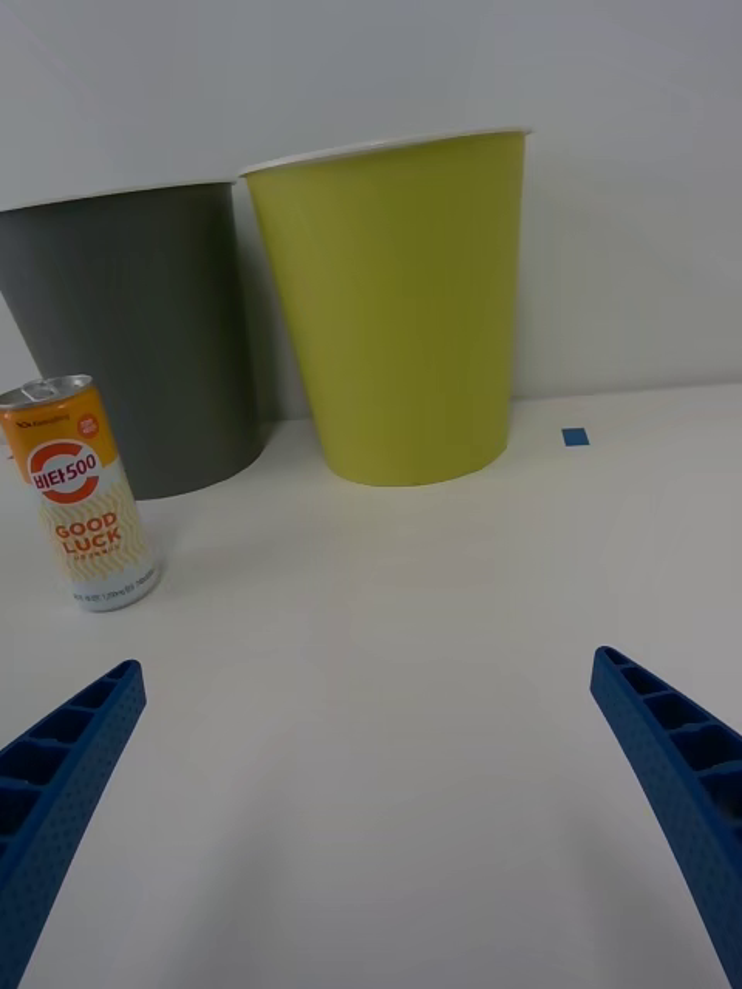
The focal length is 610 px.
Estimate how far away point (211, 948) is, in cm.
19.0
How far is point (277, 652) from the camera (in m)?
0.314
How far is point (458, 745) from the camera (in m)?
0.247
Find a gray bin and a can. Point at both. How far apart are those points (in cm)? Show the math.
Gray bin: at (146, 340), depth ≈ 44.4 cm
Can: at (78, 495), depth ≈ 33.2 cm
Difference in the image plane ≈ 11.4 cm
Depth difference = 44.4 - 33.2 = 11.2 cm
Total distance = √(difference in the image plane² + depth difference²) = √(11.4² + 11.2²) = 16.0 cm
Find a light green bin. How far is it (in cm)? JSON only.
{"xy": [402, 309], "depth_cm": 39.6}
